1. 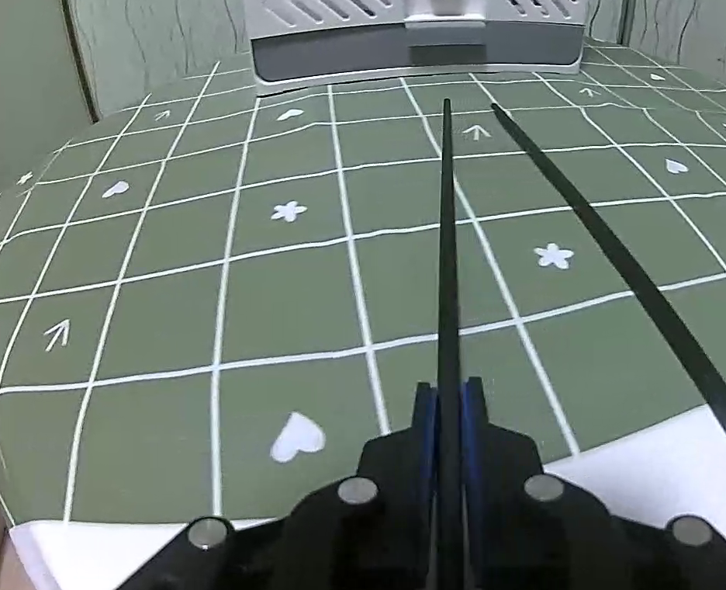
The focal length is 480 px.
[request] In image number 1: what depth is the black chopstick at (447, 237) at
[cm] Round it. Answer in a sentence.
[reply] In camera coordinates, the black chopstick at (447, 237) has a depth of 17 cm.
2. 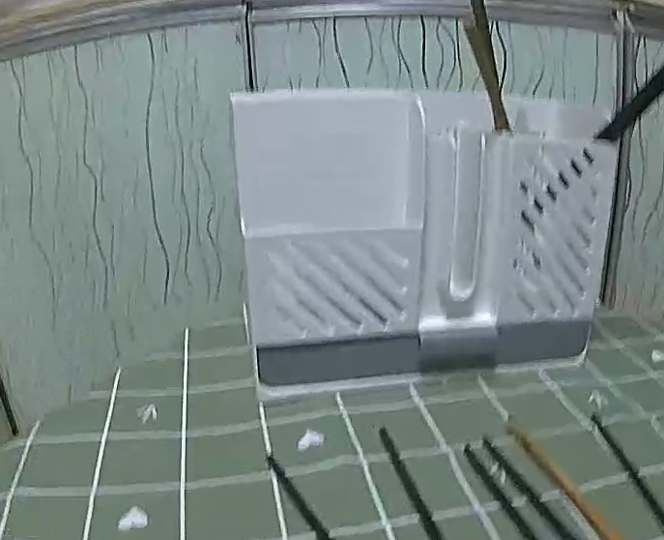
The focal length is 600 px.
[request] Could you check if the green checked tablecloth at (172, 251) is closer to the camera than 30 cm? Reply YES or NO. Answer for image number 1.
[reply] YES
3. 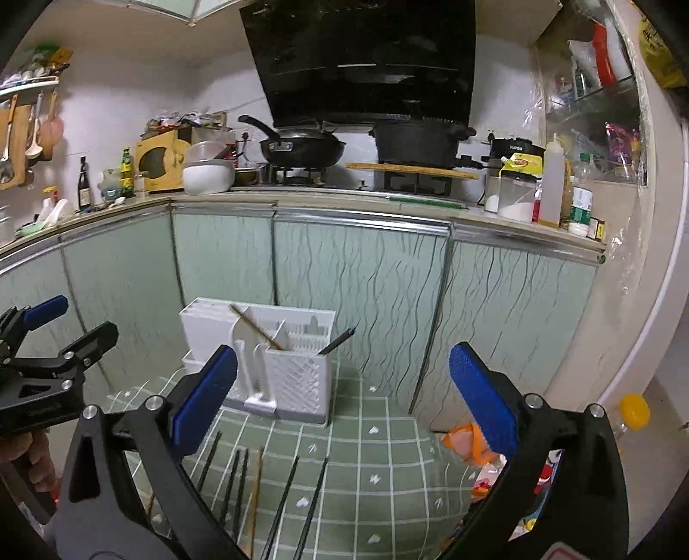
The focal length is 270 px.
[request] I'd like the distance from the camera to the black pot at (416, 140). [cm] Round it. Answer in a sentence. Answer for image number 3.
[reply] Seen from the camera, the black pot at (416, 140) lies at a depth of 70 cm.
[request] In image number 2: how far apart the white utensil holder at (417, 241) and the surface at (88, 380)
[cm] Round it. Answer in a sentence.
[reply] From the white utensil holder at (417, 241) to the surface at (88, 380) it is 67 cm.
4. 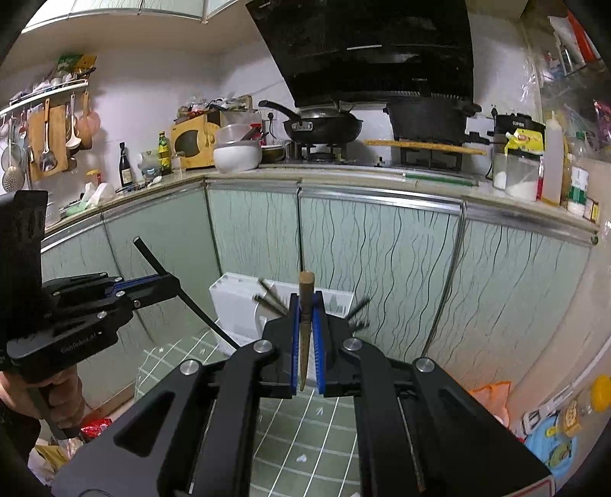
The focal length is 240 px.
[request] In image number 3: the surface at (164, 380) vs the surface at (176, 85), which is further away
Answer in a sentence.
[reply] As for the surface at (164, 380) and the surface at (176, 85), the farther away is the surface at (176, 85).
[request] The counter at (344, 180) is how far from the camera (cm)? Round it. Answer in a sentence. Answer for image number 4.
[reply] From where the picture was taken, the counter at (344, 180) is about 58 cm away.
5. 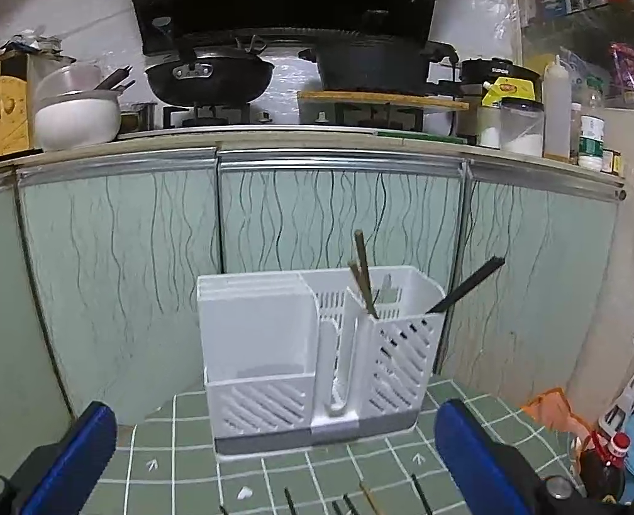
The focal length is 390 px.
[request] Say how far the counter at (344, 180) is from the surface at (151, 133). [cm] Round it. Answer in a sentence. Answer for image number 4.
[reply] Measured point to point, the counter at (344, 180) and the surface at (151, 133) are 120 cm apart.
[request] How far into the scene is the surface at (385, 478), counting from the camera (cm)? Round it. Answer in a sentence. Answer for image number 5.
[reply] The range from the camera to the surface at (385, 478) is 35 cm.
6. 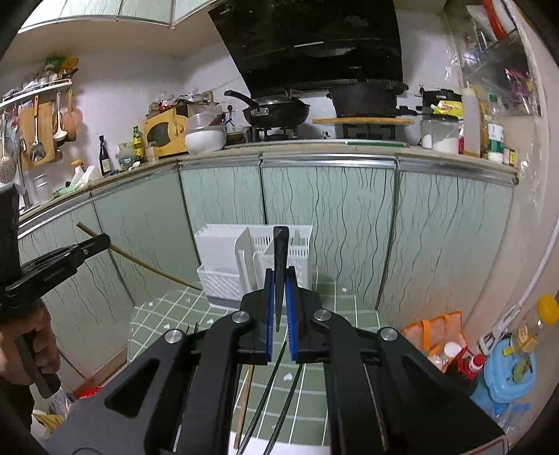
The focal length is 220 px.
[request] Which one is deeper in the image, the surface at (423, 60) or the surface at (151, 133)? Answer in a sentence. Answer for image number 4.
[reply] Depth comparison of the surface at (151, 133) and the surface at (423, 60): the farther is the surface at (151, 133).
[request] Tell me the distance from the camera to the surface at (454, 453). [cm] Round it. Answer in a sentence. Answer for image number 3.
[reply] The estimated depth of the surface at (454, 453) from the camera is 35 cm.
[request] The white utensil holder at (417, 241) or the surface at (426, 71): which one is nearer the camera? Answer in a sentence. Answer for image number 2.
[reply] Between the white utensil holder at (417, 241) and the surface at (426, 71), the one closer to the camera is the white utensil holder at (417, 241).
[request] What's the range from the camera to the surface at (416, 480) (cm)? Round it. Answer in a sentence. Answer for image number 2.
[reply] The surface at (416, 480) appears at a camera distance of 29 cm.
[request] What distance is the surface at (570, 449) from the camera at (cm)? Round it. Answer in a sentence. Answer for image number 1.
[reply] The depth of the surface at (570, 449) is 11 cm.
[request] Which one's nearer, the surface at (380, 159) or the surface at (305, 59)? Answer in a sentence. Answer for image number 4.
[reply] Comparing the surface at (380, 159) with the surface at (305, 59), the nearer to the camera is the surface at (380, 159).
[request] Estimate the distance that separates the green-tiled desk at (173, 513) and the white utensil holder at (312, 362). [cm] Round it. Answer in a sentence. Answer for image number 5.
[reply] The Euclidean distance from the green-tiled desk at (173, 513) to the white utensil holder at (312, 362) measures 20 cm.
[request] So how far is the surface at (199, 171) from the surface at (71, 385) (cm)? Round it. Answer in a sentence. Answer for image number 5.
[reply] distance from the surface at (199, 171) to the surface at (71, 385) is roughly 64 cm
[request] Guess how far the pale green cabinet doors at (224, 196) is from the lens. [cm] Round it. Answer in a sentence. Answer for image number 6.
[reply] The camera sees the pale green cabinet doors at (224, 196) at a depth of 85 cm.
